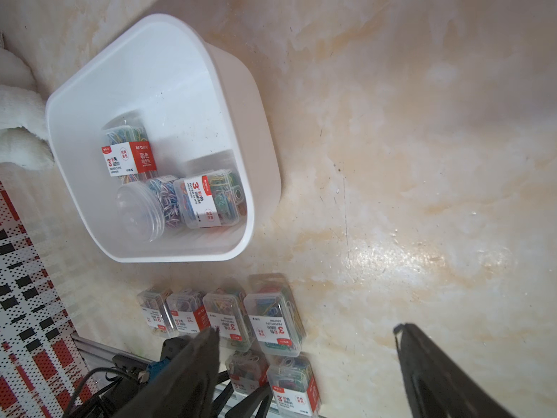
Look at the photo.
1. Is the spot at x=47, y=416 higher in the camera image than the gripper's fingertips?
no
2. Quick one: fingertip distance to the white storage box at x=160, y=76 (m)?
0.252 m
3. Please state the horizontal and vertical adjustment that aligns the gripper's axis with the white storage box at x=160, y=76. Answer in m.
0.138 m left, 0.093 m up
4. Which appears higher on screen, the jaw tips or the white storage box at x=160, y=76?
the white storage box at x=160, y=76
